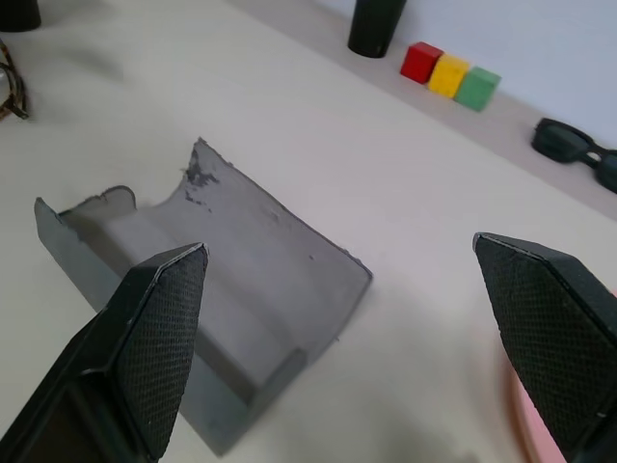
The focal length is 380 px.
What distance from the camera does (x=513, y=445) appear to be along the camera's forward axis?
0.651 ft

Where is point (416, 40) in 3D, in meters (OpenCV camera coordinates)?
(0.184, -0.318, 0.622)

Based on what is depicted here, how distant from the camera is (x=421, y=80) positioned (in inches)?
20.66

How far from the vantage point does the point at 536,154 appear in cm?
44.6

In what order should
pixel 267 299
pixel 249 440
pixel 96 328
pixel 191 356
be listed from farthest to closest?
pixel 267 299 → pixel 249 440 → pixel 191 356 → pixel 96 328

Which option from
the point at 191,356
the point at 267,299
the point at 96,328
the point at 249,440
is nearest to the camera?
the point at 96,328

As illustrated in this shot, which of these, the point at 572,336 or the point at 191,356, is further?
the point at 191,356

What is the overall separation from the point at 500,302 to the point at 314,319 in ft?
0.476

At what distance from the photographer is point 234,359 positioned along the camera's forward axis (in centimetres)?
19.6

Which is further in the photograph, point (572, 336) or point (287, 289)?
point (287, 289)

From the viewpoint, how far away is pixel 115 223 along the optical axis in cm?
23.3

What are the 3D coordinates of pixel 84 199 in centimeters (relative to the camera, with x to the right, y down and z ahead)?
(-14.9, -2.4, 25.5)

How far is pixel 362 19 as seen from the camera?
0.536 metres

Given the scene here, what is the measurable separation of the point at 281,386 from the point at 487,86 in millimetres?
457

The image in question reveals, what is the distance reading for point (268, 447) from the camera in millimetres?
173

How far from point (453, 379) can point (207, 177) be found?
0.197 m

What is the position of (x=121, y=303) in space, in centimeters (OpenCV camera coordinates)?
(-3.2, 1.2, 6.7)

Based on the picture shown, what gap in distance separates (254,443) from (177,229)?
0.139 meters

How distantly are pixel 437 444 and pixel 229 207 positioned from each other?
0.183 metres

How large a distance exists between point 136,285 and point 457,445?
190 mm

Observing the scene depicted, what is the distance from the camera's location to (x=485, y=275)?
0.096 metres

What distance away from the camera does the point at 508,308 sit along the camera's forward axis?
8.6cm

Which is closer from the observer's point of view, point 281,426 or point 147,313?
point 147,313
